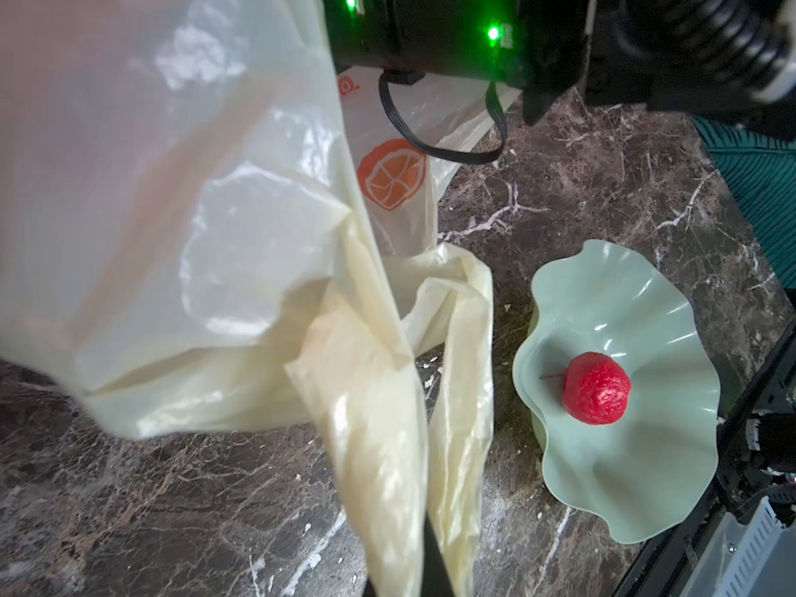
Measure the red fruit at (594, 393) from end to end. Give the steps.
Actual size: about 5.6 cm
Opposite edges: (589, 423), (603, 353)
Size in pixels = sqrt((603 - 589)^2 + (423 - 353)^2) = 71 px
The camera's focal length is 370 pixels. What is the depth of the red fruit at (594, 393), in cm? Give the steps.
Distance from the camera = focal length * actual size / size in pixels = 370 * 5.6 / 71 = 29.2 cm
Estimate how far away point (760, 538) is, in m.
0.42
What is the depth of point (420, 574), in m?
0.07
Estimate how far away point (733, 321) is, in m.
0.48
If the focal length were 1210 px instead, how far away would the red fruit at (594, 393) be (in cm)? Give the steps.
Distance from the camera = focal length * actual size / size in pixels = 1210 * 5.6 / 71 = 95.4 cm
